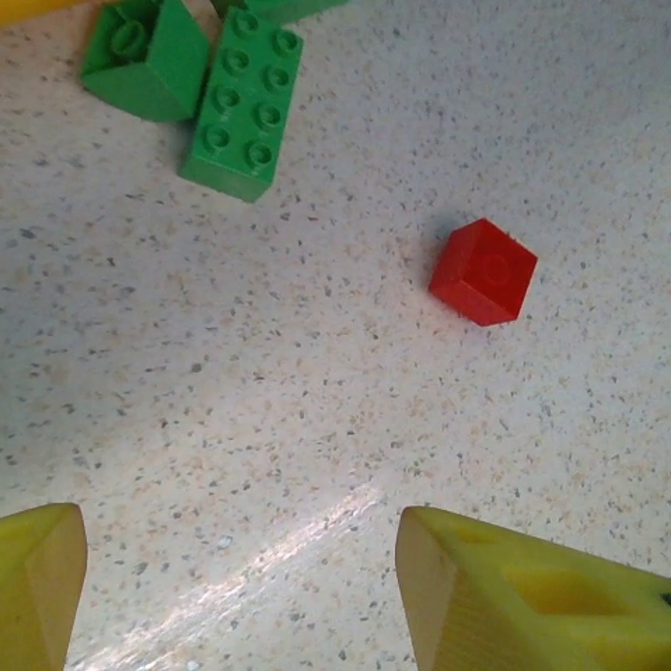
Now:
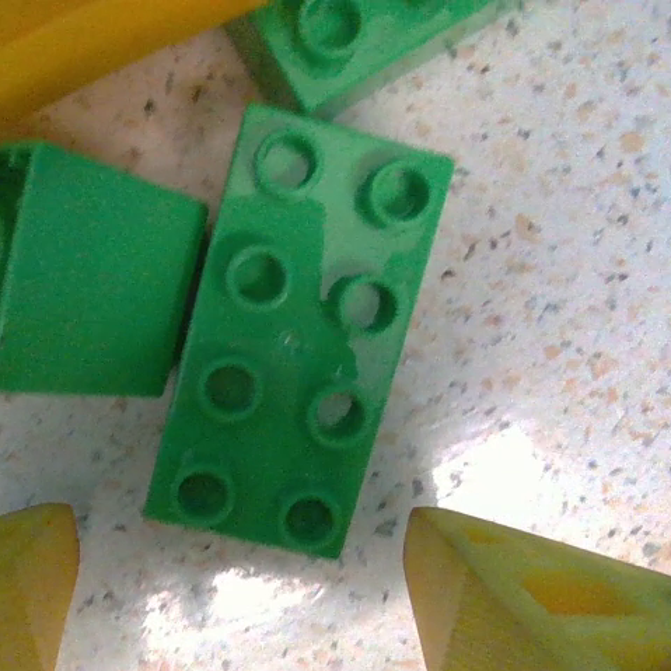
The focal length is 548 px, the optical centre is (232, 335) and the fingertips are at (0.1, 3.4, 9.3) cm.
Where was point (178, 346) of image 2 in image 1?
[202, 95]
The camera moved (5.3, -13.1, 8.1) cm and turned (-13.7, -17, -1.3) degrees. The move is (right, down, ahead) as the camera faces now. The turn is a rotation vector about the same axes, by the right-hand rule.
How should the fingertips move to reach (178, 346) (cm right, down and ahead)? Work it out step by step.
Match in image 1: (202, 95)
Lens distortion: small
Corrected for the turn = (202, 95) rotated by (13.7, 17, 1.3) degrees = (385, -95)
Parallax in y = -95 − 346 = -441 px
Pixels from centre = -95 − 335 = -430 px
Depth = (focal length × move down − pixels from centre × move ahead) / parallax = (548 × (-13.1) − (-430) × 8.1) / (-441) = (-7178.8 − (-3483)) / (-441) = -3695.8 / (-441) = 8.4 cm
Right of the camera = (x − centre x) × depth / focal length = (178 − 232) × 8.4 / 548 = -0.8 cm
Down from the camera = (y − centre y) × depth / focal length = (346 − 335) × 8.4 / 548 = 0.2 cm
From the fingertips = (right, down, depth) − fingertips = (-0.8, 0.2, 8.4) − (0.1, 3.4, 9.3) = (-0.9, -3.2, -0.9) cm
Between the fingers? no
